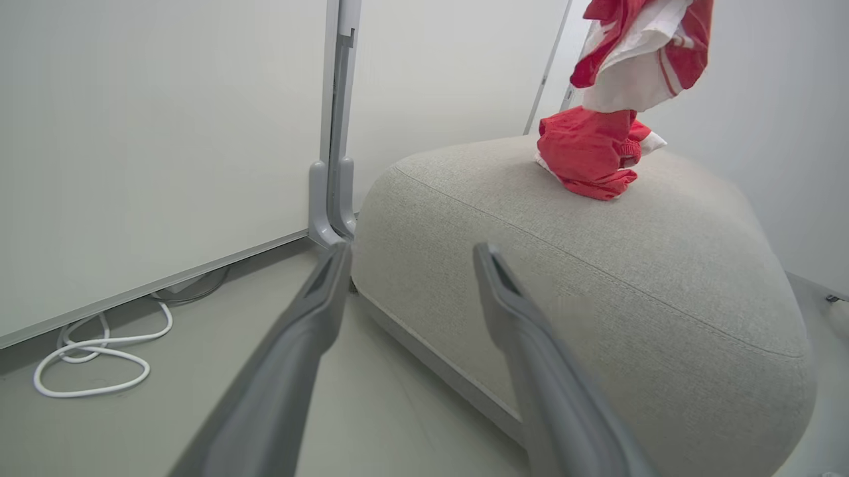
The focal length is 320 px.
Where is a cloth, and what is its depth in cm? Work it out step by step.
Pixel: (593, 143)
Edges: (559, 113), (634, 179)
Size in the image = sqrt((634 - 559)^2 + (179 - 113)^2) = 100 px
Physical size ≈ 12.7 cm
Distance = focal length * physical size / size in the image = 320 * 12.7 / 100 = 40.6 cm
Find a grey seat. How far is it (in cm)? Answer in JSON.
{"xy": [685, 333], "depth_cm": 27.5}
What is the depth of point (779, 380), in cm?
24.7
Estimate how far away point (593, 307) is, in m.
0.311
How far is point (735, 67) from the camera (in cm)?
100.5
